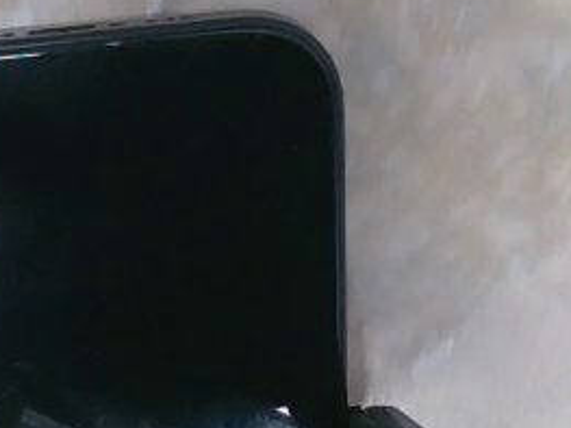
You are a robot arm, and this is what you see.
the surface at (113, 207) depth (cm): 12.7
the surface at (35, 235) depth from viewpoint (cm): 12.6
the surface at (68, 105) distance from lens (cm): 12.1
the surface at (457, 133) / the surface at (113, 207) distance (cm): 5.1
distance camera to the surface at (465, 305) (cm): 15.4
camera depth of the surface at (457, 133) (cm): 14.1
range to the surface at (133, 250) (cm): 12.9
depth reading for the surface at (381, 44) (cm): 13.4
